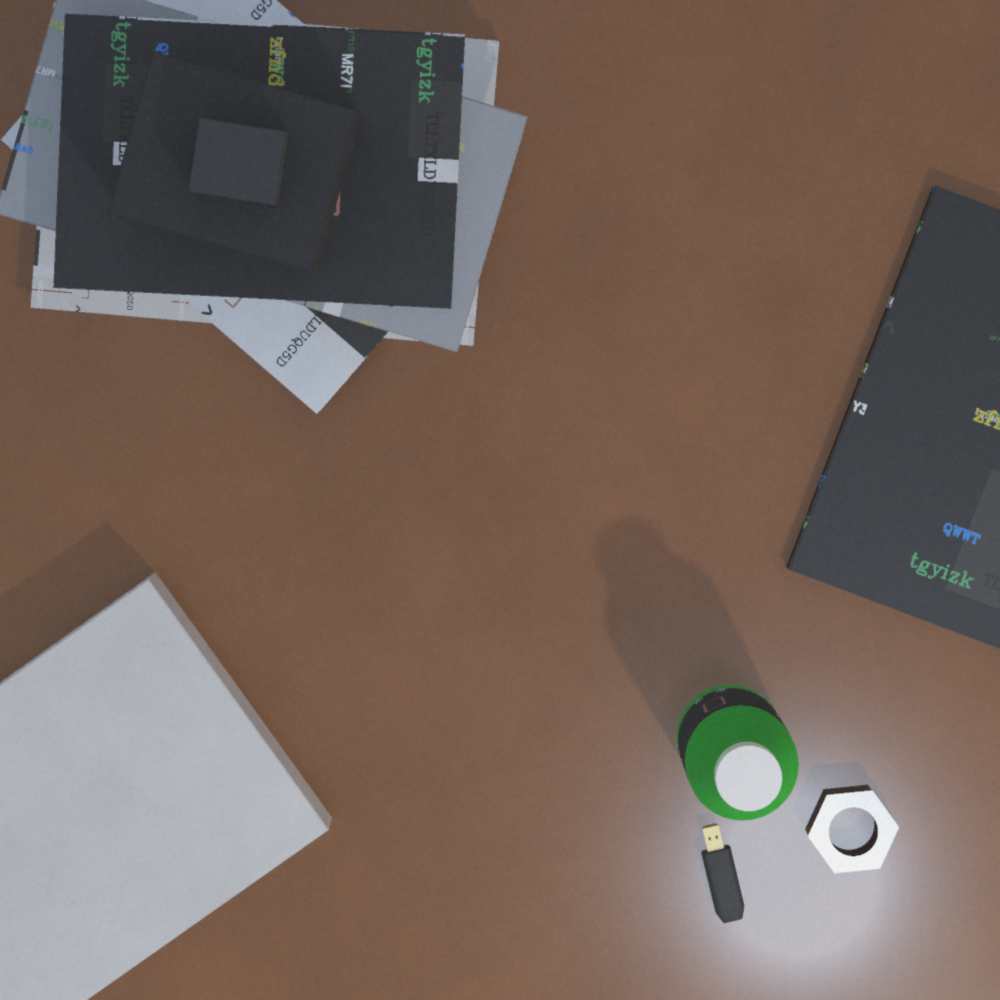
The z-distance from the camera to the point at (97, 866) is 1.7m.
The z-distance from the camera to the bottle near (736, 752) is 1.5m.
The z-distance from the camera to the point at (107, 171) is 1.5m.
